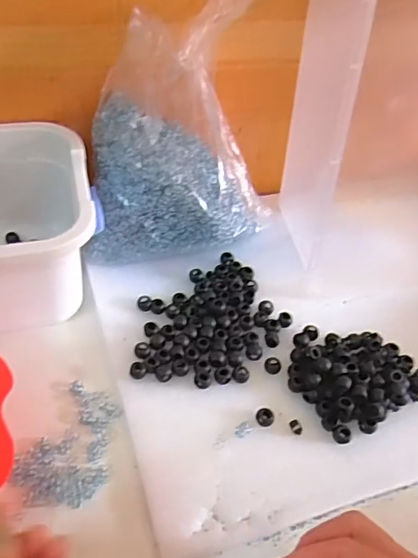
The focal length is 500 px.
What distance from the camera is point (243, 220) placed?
0.556m

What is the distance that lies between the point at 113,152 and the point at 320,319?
262 millimetres

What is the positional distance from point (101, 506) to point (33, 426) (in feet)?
0.294

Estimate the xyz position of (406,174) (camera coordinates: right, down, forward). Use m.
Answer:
(0.247, -0.129, 0.644)

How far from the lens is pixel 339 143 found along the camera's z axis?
428mm

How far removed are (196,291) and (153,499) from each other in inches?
8.29

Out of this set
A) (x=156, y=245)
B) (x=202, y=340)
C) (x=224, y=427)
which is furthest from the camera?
(x=156, y=245)

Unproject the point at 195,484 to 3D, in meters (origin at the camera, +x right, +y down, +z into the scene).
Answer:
(-0.010, 0.161, 0.383)

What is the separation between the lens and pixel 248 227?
574 millimetres

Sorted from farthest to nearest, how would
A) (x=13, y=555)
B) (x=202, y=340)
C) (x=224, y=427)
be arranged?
(x=202, y=340)
(x=224, y=427)
(x=13, y=555)

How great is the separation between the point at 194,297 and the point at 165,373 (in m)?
0.094

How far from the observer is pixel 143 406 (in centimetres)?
42.3

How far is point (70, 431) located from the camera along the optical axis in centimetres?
40.6

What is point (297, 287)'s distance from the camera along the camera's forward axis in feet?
1.739

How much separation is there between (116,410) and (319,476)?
0.177 meters

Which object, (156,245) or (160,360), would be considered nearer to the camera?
(160,360)

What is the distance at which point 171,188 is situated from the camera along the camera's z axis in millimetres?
491

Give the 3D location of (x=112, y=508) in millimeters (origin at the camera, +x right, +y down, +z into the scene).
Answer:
(-73, 175, 369)

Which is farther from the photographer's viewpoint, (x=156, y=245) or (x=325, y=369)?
(x=156, y=245)

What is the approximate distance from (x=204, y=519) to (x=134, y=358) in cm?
15.1

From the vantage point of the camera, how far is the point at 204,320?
47.8cm

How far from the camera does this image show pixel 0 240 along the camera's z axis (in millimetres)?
555
